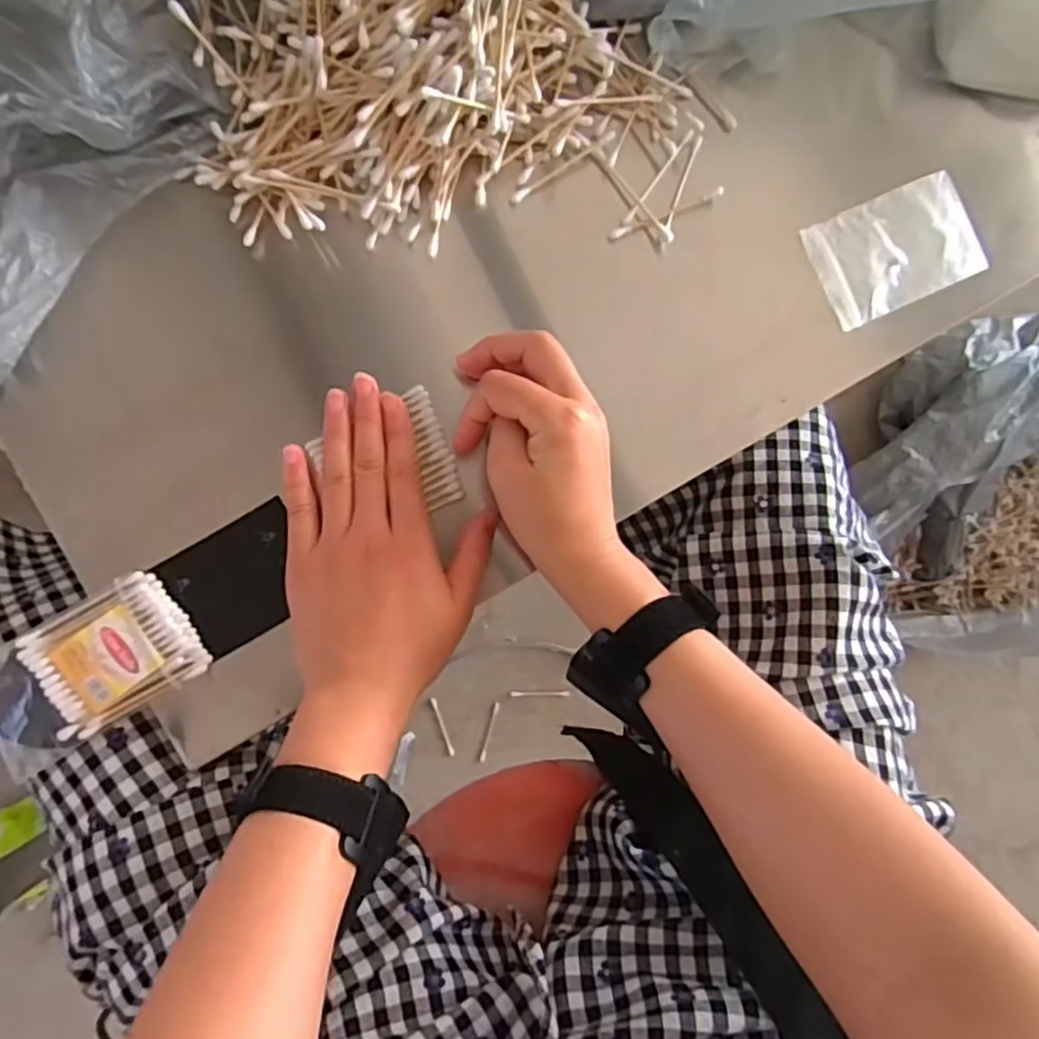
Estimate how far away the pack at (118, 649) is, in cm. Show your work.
Opposite edges: (0, 726), (189, 618)
Physical span ~ 11.3 cm
Apparent span = sqrt((189 - 0)**2 + (726 - 618)**2) = 218 px
Focal length ~ 690 px
Distance = focal length * physical span / apparent span = 690 * 11.3 / 218 = 35.8 cm
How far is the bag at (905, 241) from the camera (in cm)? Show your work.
Opposite edges: (820, 283), (968, 216)
Physical span ~ 9.9 cm
Apparent span = sqrt((968 - 820)**2 + (283 - 216)**2) = 162 px
Distance = focal length * physical span / apparent span = 690 * 9.9 / 162 = 42.2 cm
